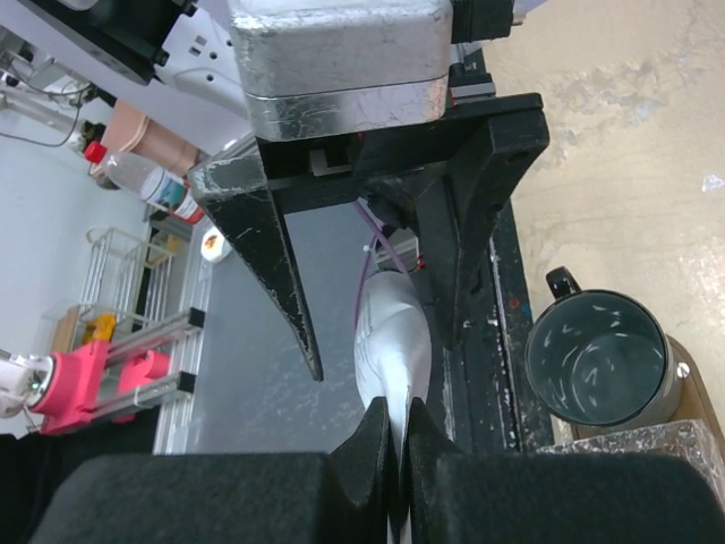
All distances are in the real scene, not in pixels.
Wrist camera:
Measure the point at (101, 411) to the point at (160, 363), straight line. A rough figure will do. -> 14 cm
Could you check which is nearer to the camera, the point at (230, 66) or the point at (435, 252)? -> The point at (435, 252)
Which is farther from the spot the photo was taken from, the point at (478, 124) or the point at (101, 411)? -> The point at (101, 411)
